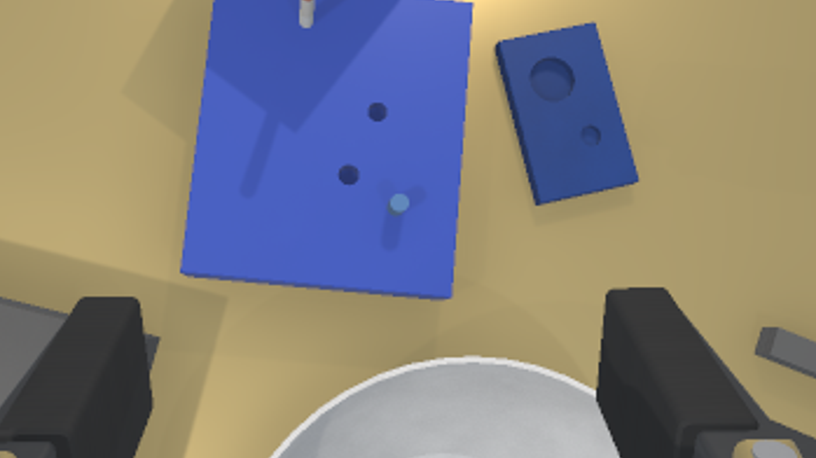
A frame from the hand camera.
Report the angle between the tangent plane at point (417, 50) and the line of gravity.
Roughly 90 degrees
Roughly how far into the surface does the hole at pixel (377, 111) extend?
Roughly 0.3 inches
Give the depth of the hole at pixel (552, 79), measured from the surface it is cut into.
Roughly 0.2 inches
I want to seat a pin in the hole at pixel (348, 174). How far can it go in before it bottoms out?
Roughly 0.4 inches
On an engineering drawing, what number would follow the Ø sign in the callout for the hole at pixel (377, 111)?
Roughly 0.3 inches
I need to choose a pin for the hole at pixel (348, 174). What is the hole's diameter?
Roughly 0.3 inches
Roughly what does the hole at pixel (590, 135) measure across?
Roughly 0.4 inches
